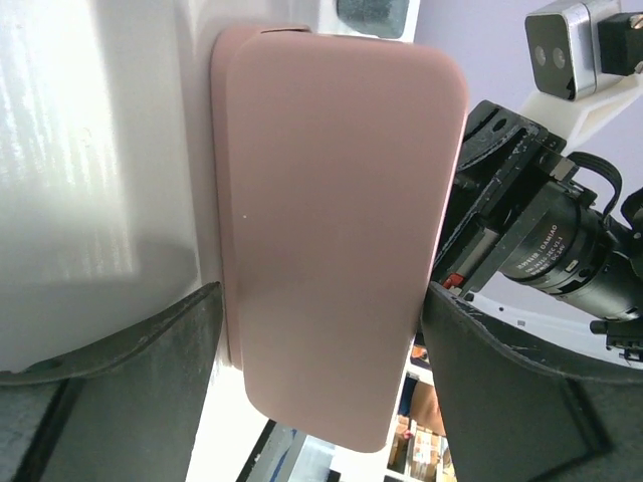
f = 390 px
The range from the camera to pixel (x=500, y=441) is 0.08 meters.
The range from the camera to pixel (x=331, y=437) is 0.17 meters.
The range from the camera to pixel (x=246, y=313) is 0.16 meters.
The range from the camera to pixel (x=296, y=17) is 0.18 meters.
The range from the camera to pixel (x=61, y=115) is 0.08 meters.
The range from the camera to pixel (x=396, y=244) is 0.12 meters.
